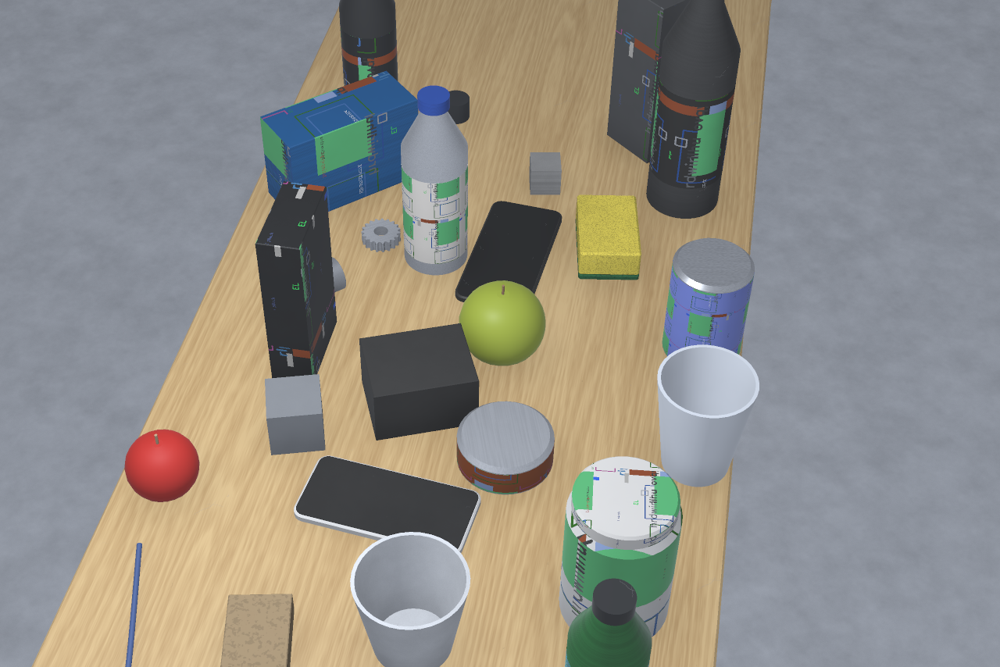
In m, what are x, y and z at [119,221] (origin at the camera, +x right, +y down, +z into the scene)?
(-0.674, -0.198, 2.666)

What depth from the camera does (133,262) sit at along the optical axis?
258.8 cm

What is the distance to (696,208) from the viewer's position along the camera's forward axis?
156.3 centimetres

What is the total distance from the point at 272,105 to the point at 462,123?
1.318 metres

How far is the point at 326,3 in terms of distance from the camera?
10.455 feet

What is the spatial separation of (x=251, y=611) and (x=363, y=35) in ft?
2.214

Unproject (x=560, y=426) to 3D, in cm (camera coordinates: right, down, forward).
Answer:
(5.5, 8.4, 135.9)

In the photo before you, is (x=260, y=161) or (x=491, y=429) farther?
(x=260, y=161)

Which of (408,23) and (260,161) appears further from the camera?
(260,161)

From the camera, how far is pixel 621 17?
1560 millimetres

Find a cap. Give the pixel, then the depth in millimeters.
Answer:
[459, 106], 1666 millimeters

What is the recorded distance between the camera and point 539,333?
4.530 feet

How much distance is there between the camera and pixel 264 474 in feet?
4.305

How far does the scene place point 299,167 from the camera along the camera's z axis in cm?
150.7

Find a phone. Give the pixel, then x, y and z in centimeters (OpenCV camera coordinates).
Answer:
[384,502], at (-9.8, 14.4, 128.1)

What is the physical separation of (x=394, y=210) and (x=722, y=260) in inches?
15.06

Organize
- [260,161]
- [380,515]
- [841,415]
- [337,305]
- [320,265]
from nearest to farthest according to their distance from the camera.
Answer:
[380,515] < [320,265] < [337,305] < [841,415] < [260,161]

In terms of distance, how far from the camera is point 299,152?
58.86 inches

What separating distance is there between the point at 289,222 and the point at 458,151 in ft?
0.651
